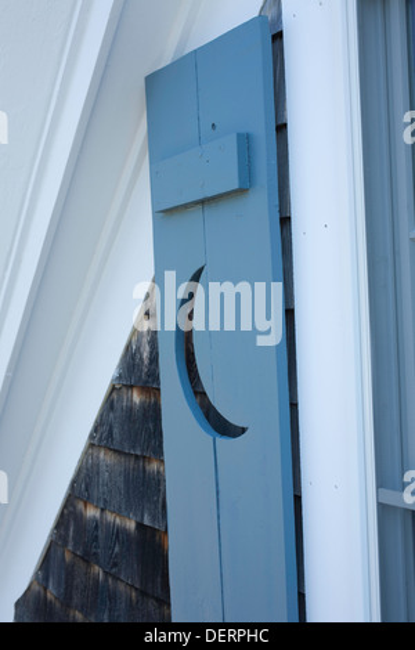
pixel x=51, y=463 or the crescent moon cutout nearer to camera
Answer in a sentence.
The closer one is the crescent moon cutout.
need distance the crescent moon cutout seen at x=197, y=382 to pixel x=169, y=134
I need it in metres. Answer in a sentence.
The distance is about 0.36 metres.
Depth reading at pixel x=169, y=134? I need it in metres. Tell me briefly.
Close to 1.63 metres.
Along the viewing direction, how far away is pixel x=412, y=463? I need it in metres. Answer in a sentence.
That's 1.35 metres.
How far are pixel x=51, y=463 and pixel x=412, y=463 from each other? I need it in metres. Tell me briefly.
Roughly 0.82 metres.
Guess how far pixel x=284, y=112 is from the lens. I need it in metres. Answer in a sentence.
I'd estimate 1.46 metres.
